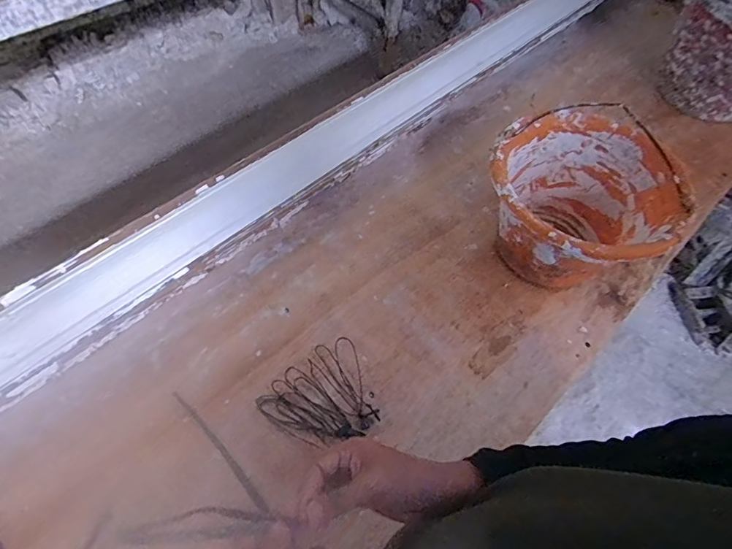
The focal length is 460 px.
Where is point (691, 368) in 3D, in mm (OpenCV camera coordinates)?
(1027, 296, 1461)

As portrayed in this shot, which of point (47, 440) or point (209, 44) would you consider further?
point (209, 44)

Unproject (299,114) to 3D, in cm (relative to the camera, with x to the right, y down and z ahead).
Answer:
(-32.8, -78.3, 227.1)

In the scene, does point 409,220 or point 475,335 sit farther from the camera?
point 409,220

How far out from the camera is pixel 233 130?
217.5cm

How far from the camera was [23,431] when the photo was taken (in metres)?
0.539

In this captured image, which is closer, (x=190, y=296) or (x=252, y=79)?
(x=190, y=296)

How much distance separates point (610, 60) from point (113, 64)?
2.095 m

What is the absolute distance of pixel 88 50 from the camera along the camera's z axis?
2098 mm

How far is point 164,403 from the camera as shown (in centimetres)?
56.4

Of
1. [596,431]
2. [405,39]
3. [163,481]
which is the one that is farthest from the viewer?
[405,39]

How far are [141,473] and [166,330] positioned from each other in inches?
6.98

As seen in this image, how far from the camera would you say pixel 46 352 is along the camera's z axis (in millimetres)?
540

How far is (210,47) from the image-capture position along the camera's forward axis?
235.8 cm

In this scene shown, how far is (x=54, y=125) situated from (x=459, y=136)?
1.889m

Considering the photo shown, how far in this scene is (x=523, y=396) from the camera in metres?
0.603

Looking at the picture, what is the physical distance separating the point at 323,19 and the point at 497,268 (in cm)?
222.5

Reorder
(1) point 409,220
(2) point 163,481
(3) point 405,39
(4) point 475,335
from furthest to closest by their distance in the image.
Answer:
(3) point 405,39 → (1) point 409,220 → (4) point 475,335 → (2) point 163,481

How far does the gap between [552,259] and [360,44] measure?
7.411 ft

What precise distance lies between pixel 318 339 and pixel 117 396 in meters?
0.253

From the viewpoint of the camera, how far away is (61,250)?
179.3 centimetres

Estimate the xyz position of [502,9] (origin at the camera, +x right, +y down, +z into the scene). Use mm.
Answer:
(573, -1113, 1946)

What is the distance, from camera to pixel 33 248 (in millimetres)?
1734
